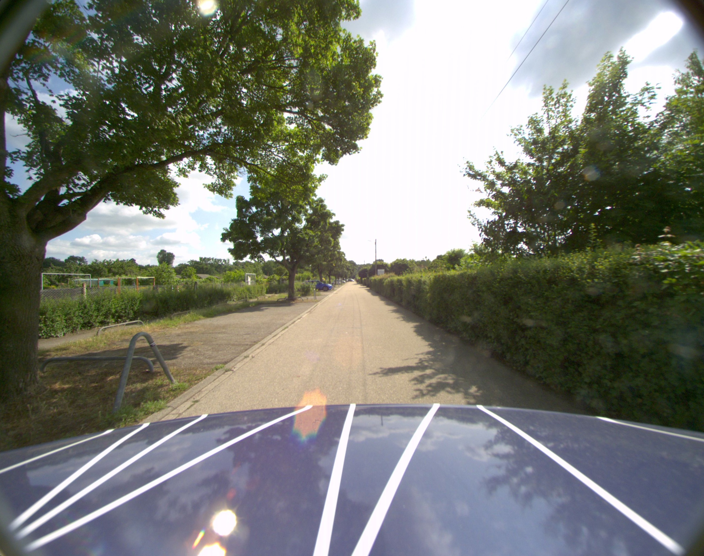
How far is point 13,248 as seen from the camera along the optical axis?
300cm

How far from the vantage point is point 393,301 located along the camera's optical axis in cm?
1667

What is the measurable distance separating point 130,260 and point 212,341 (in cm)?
5717

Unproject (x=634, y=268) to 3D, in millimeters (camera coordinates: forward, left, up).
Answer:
(2597, -2950, 126)

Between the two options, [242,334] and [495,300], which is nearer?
[495,300]

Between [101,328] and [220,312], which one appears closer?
[101,328]

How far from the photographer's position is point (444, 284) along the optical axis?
702 cm

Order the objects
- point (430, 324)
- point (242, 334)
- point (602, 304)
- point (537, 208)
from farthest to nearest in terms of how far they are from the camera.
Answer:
point (430, 324), point (242, 334), point (537, 208), point (602, 304)

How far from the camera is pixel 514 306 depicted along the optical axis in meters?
4.04

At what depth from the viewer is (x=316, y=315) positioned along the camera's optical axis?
11613 millimetres

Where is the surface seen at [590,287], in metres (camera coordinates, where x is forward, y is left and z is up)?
(2.80, -2.69, -0.07)

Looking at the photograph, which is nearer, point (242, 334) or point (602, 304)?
point (602, 304)

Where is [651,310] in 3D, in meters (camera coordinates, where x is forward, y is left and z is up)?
(2.20, -2.65, -0.27)

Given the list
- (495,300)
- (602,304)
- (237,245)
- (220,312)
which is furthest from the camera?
(237,245)

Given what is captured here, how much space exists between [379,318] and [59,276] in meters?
45.8

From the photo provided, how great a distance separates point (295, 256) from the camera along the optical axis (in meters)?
17.7

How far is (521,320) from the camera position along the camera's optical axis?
158 inches

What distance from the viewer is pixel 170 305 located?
12.2 meters

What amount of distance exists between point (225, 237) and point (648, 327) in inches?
755

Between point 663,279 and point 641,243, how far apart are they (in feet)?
15.1

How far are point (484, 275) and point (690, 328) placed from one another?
300 cm

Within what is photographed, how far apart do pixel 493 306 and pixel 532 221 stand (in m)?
2.20

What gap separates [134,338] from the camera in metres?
7.45
